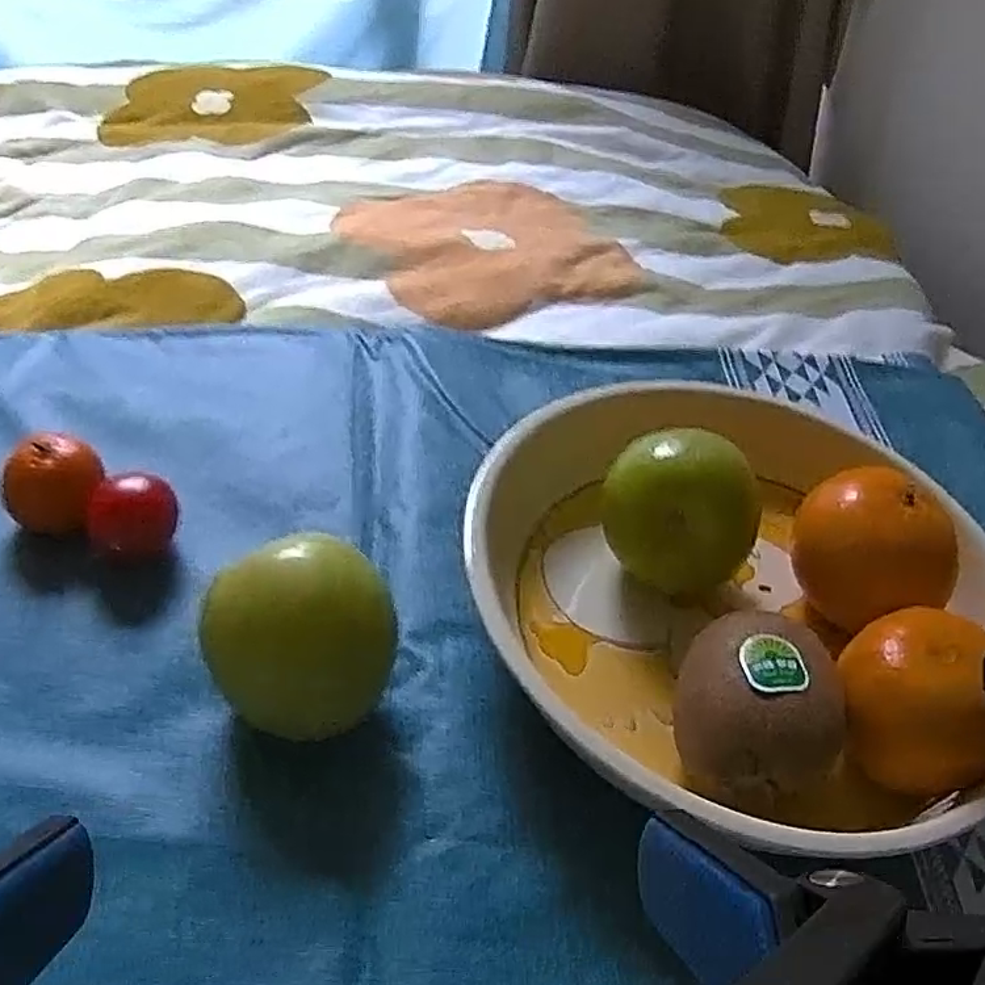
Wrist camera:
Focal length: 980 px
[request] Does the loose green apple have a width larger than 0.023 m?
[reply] Yep.
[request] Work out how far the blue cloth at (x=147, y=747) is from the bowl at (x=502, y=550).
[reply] 0.123 m.
